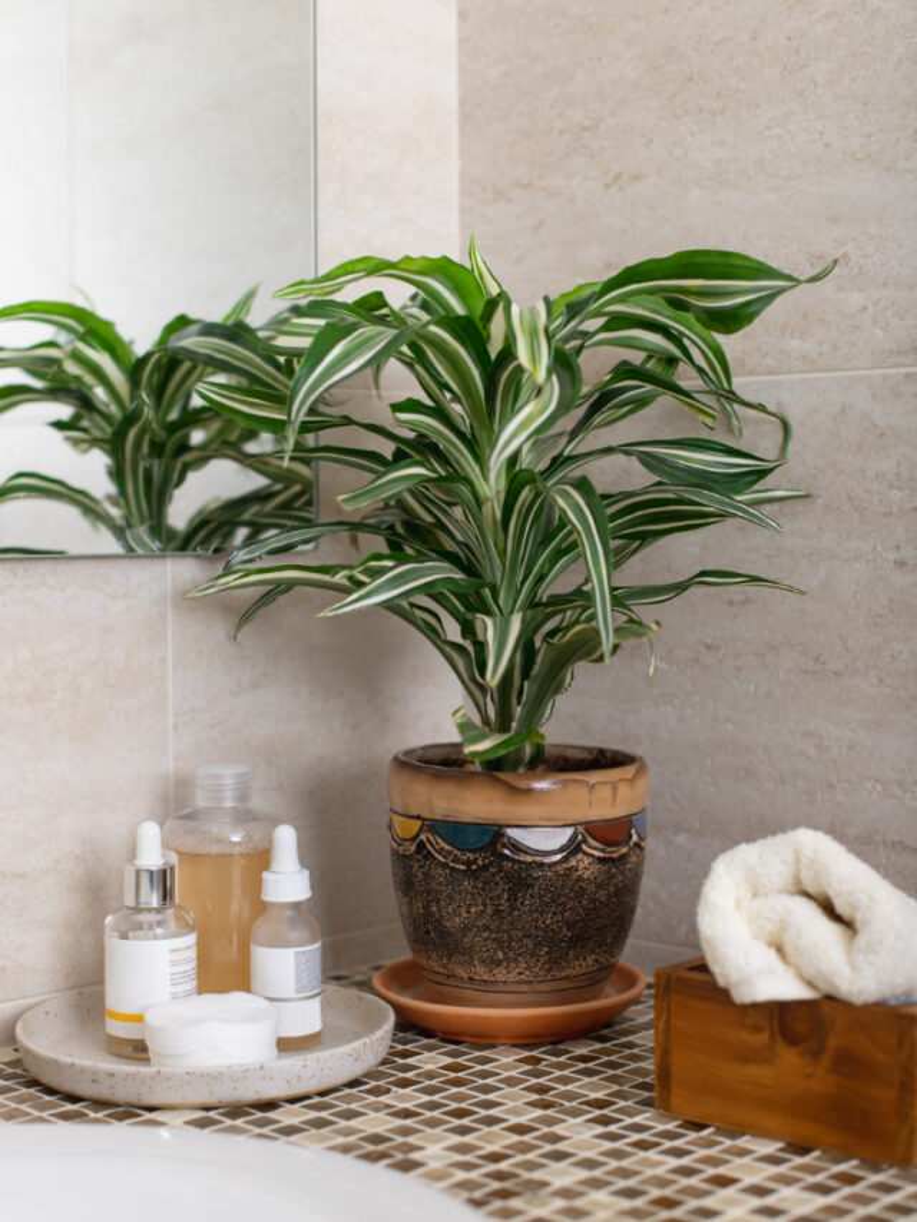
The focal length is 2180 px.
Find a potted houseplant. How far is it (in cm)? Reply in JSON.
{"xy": [517, 569], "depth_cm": 102.6}
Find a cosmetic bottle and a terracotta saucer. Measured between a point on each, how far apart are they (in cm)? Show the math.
Cosmetic bottle: pixel (145, 946), depth ≈ 98.3 cm
Terracotta saucer: pixel (502, 1022), depth ≈ 102.0 cm
Offset in the image plane ≈ 16.7 cm
Depth offset = 102.0 - 98.3 = 3.7 cm
Total distance = sqrt(offset in the image plane^2 + depth offset^2) = sqrt(16.7^2 + 3.7^2) = 17.1 cm
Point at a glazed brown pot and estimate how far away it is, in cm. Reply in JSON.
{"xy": [517, 870], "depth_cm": 100.3}
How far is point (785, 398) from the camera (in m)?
1.078
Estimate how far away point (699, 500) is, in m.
1.009
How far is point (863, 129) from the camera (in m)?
1.046
